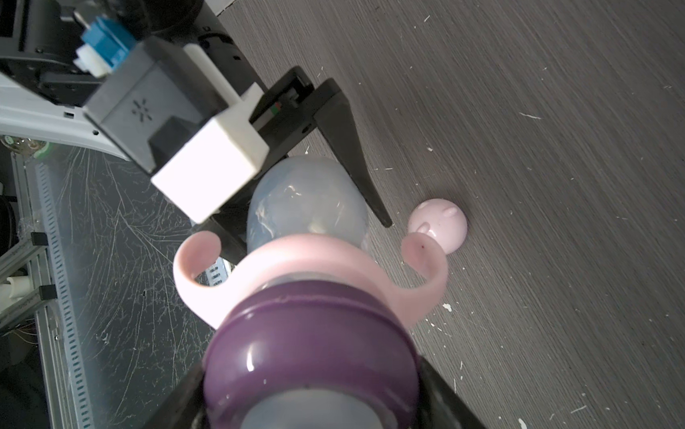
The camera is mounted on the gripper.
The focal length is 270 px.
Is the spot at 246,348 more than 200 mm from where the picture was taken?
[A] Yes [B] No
[B]
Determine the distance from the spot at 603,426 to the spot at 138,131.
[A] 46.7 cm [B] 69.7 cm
[A]
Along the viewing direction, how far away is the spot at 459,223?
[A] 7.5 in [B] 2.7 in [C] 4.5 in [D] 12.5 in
[D]
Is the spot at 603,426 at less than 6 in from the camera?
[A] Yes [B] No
[B]
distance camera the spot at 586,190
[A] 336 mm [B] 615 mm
[A]
